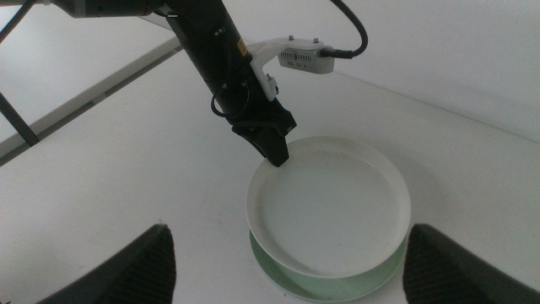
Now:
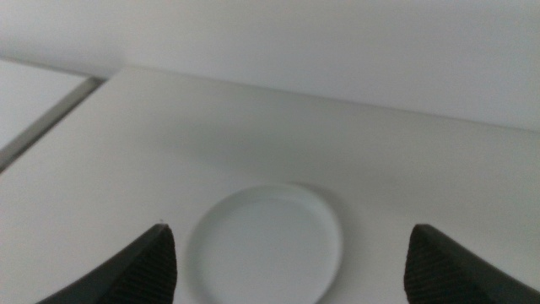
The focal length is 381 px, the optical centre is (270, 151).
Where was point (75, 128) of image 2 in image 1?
[166, 79]
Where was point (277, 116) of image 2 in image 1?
[361, 106]
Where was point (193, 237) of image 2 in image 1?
[260, 203]
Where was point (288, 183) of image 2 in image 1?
[361, 174]
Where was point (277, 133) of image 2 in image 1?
[358, 123]
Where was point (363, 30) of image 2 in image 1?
[477, 35]
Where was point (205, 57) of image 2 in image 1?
[300, 35]
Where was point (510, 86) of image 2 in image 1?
out of view
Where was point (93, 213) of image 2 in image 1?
[171, 159]
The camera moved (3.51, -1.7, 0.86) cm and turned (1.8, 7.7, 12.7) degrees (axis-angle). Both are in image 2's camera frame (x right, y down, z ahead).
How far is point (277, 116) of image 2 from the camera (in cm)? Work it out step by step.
In image 1: (361, 106)
Lens distortion: small
Without the rotation = (361, 106) rotated by (-1.8, -7.7, -12.7) degrees = (298, 106)
Parallax in x = 298 - 277 = 21 px
Pixels from centre = 298 - 270 = 28 px
Depth = (focal length * move right - pixels from centre * move ahead) / parallax = (381 * 3.51 - 28 * 0.86) / 21 = (1337.31 - 24.08) / 21 = 1313.23 / 21 = 62.5 cm
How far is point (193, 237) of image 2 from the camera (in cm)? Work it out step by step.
In image 1: (260, 203)
Lens distortion: small
Without the rotation = (260, 203) rotated by (-1.8, -7.7, -12.7) degrees = (222, 222)
Parallax in x = 222 - 193 = 29 px
Pixels from centre = 222 - 270 = -48 px
Depth = (focal length * move right - pixels from centre * move ahead) / parallax = (381 * 3.51 - (-48) * 0.86) / 29 = (1337.31 - (-41.28)) / 29 = 1378.59 / 29 = 47.5 cm
